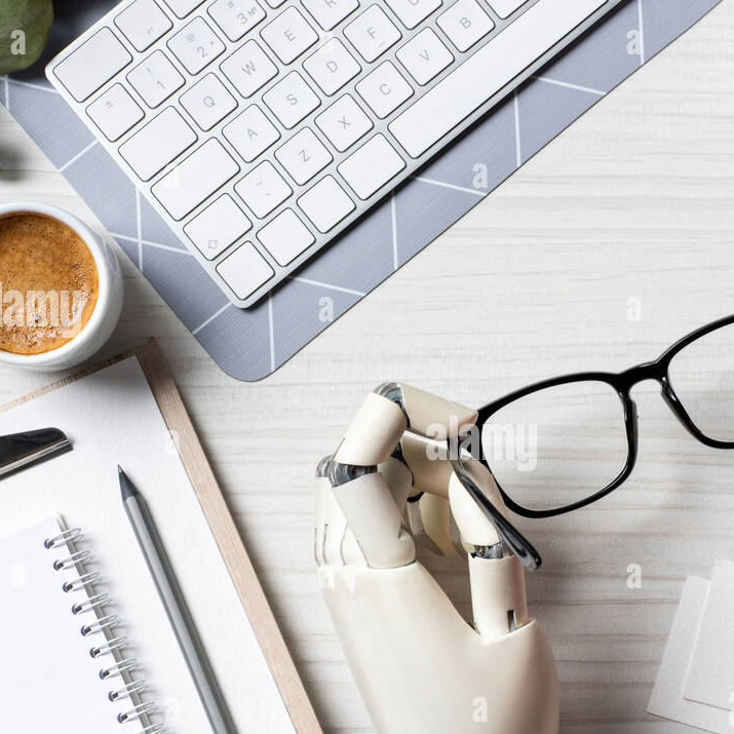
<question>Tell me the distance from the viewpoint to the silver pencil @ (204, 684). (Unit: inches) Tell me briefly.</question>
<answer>In this image, the depth of the silver pencil @ (204, 684) is roughly 19.2 in.</answer>
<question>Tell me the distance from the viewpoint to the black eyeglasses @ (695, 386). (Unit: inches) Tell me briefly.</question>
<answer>In this image, the depth of the black eyeglasses @ (695, 386) is roughly 19.9 in.</answer>
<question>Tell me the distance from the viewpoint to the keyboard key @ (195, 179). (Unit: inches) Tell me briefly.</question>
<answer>In this image, the depth of the keyboard key @ (195, 179) is roughly 19.5 in.</answer>
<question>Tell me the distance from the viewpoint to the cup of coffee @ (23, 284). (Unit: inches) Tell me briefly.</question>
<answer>In this image, the depth of the cup of coffee @ (23, 284) is roughly 18.7 in.</answer>
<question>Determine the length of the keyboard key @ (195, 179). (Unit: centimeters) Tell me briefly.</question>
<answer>Physically, the keyboard key @ (195, 179) is about 3.2 cm in length.</answer>
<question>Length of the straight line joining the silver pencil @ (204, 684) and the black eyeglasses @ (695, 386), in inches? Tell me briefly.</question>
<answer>The straight-line distance between the silver pencil @ (204, 684) and the black eyeglasses @ (695, 386) is 8.4 in.</answer>
